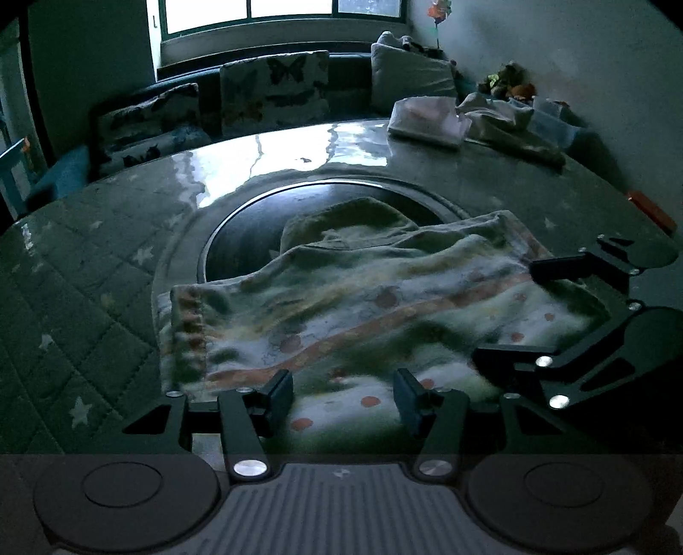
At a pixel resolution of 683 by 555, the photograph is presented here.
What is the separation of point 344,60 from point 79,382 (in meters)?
2.014

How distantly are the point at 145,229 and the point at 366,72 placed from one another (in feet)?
6.216

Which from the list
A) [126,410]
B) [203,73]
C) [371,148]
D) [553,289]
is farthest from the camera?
[203,73]

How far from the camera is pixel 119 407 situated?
0.526 ft

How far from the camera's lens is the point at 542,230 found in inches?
11.89

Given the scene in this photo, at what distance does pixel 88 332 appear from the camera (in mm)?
199

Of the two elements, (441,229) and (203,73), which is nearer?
(441,229)

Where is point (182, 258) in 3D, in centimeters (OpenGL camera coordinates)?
(-14.7, 3.6, -26.2)

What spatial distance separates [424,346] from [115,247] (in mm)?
317

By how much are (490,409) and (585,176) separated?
0.621 metres

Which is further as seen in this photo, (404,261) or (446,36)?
(446,36)

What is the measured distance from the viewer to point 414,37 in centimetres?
202.6

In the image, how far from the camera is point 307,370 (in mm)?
173

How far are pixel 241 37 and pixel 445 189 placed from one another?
2367 mm

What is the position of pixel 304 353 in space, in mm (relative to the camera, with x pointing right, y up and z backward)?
(-23, -32, -181)

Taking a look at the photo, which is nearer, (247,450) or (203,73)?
(247,450)

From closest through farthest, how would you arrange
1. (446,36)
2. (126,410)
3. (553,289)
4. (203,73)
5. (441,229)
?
(126,410) → (553,289) → (441,229) → (203,73) → (446,36)

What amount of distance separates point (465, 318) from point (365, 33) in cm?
281.5

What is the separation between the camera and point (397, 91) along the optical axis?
1.595 meters

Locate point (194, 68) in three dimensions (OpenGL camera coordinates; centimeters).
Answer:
(-94.5, 144.5, -143.7)

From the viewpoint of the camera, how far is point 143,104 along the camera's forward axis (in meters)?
1.173

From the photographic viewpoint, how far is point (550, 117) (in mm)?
1141

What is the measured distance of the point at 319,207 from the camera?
0.314 metres
